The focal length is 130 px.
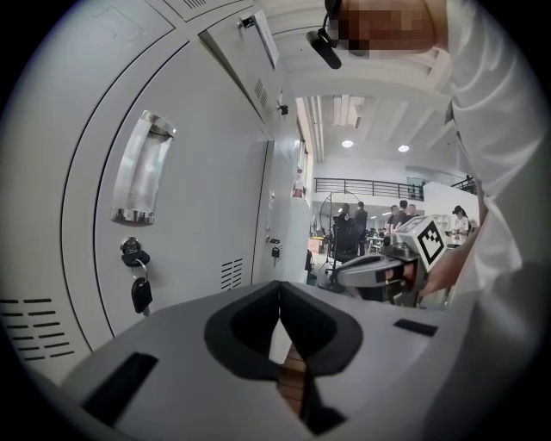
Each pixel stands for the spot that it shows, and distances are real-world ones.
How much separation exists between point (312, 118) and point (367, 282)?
5.59m

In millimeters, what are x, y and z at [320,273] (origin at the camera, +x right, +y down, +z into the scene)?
(836, 1031, 2325)

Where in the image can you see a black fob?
(140,291)

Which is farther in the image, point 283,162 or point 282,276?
point 282,276

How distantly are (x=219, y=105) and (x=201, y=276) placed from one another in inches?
10.61

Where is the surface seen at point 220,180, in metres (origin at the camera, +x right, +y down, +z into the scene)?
(-0.091, -0.064, 0.195)

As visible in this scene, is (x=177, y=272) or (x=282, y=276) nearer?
(x=177, y=272)

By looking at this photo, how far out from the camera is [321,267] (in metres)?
2.63

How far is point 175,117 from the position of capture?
0.10 m

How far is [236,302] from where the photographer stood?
0.222ft

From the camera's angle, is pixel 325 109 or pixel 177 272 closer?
pixel 177 272

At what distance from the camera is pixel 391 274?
0.495 feet

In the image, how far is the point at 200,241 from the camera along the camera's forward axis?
167mm

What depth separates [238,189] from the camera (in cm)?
24.4

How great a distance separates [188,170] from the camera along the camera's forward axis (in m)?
0.14

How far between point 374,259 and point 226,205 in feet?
0.91

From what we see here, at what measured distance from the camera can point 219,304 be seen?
6.4cm

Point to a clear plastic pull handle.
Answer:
(142,168)

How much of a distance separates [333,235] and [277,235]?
6.899 ft
